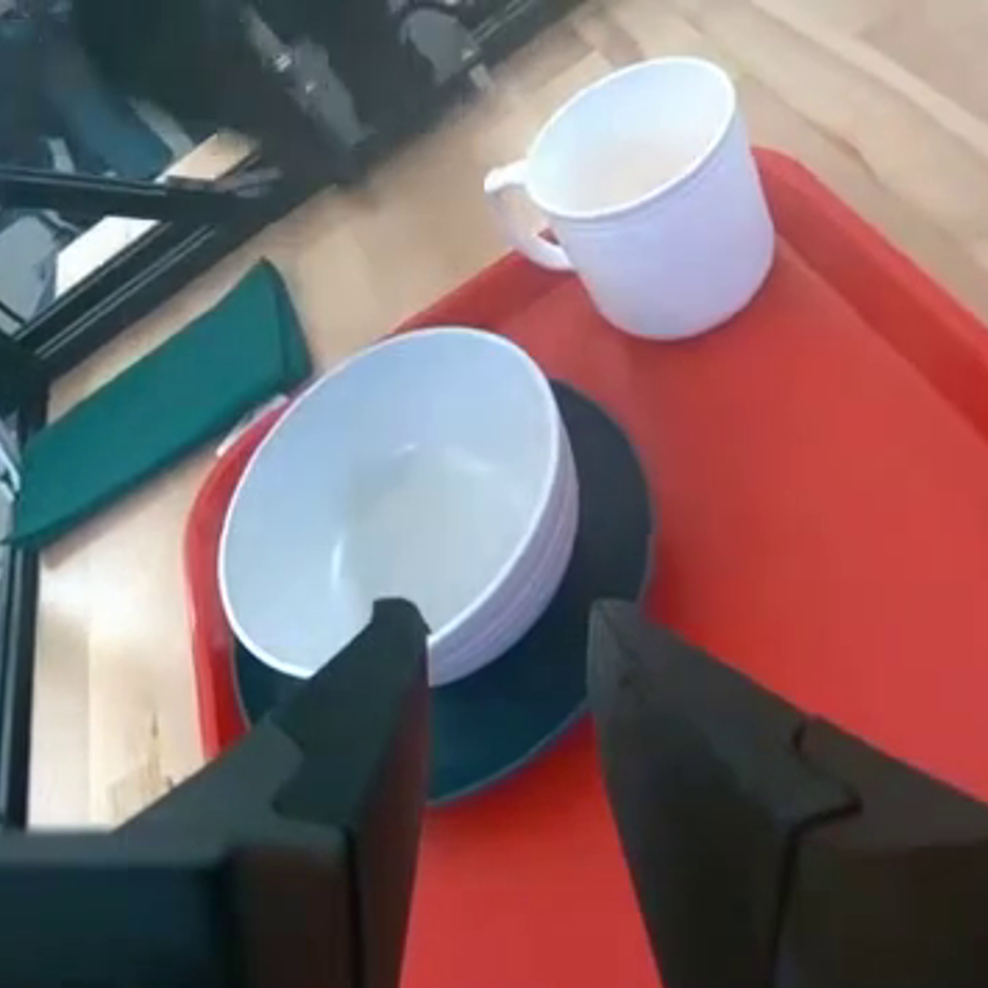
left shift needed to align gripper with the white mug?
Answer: no
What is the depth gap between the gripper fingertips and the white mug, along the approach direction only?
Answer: around 0.261 m
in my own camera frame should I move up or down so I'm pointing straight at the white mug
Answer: up
